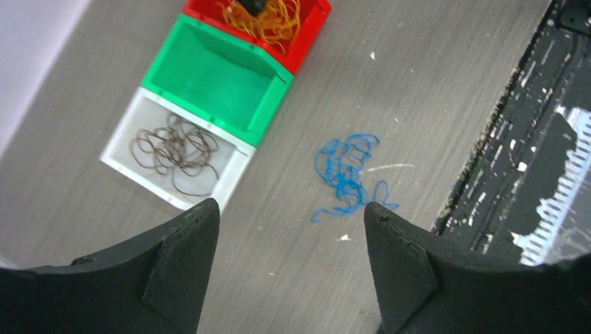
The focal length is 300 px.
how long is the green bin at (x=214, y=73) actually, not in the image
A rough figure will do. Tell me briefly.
About 0.19 meters.
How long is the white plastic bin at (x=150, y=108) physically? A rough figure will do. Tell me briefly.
Probably 0.19 meters.
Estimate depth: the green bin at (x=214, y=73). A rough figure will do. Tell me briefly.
Around 0.49 meters.
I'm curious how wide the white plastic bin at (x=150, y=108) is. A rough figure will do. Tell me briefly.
Just about 0.12 meters.
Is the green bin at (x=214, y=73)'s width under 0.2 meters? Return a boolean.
true
